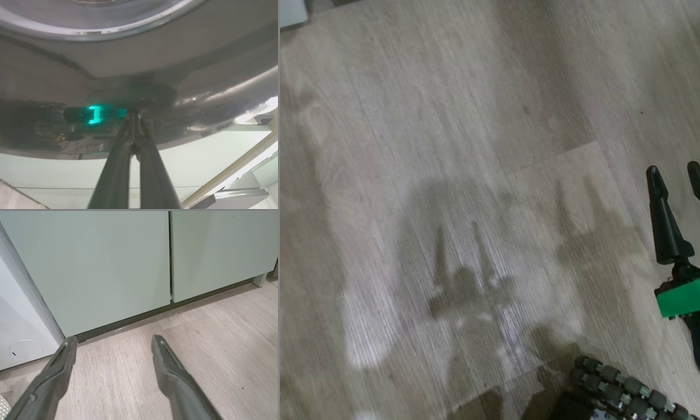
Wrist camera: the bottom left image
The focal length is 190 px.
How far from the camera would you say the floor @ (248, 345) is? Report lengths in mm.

Estimated at 652mm.

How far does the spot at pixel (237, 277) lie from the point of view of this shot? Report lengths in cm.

Roughly 76.7cm.

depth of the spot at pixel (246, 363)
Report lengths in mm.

The spot at pixel (246, 363) sits about 604mm away.

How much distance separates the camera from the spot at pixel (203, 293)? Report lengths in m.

Roughly 0.755m.

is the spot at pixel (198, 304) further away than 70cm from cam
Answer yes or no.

yes

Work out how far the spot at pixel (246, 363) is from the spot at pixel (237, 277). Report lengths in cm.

~34.1cm

